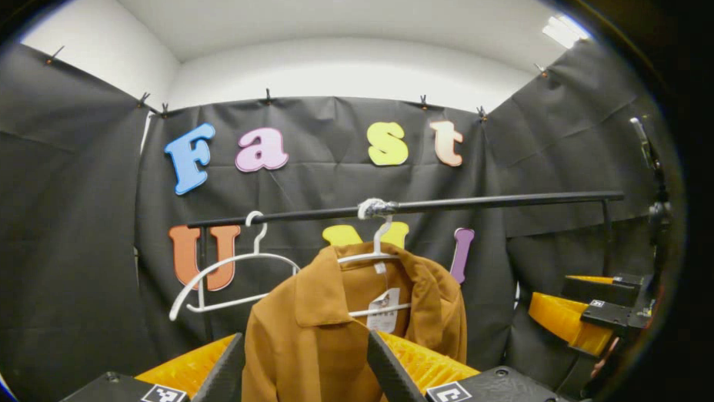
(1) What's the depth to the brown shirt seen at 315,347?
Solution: 0.23 m
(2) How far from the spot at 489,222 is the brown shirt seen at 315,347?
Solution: 0.89 m
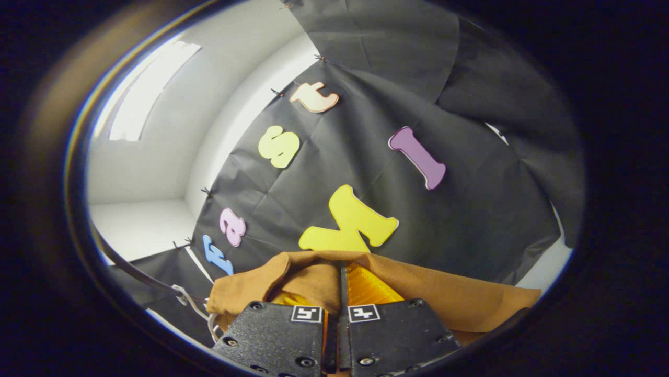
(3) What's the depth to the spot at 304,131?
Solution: 0.79 m
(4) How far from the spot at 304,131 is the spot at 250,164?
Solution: 0.37 m
